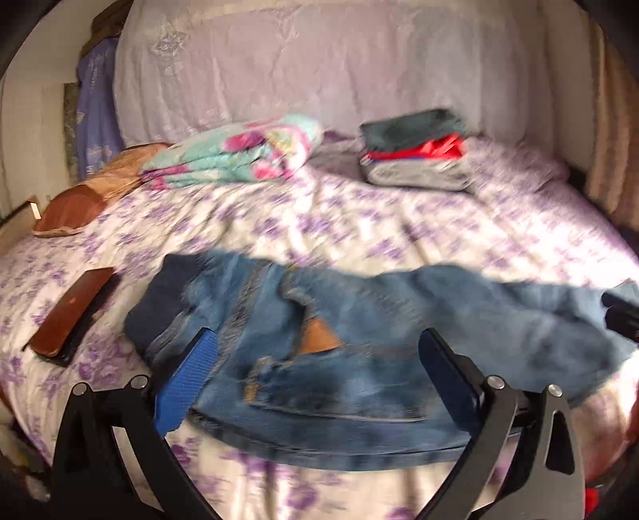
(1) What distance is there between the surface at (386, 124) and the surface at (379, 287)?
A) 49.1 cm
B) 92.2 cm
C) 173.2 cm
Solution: A
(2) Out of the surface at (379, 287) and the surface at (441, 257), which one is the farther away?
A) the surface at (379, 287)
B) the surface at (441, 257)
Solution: B
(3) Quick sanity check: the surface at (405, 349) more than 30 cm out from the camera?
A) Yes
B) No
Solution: B
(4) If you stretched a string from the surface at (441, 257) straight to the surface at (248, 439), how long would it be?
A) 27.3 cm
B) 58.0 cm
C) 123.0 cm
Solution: A
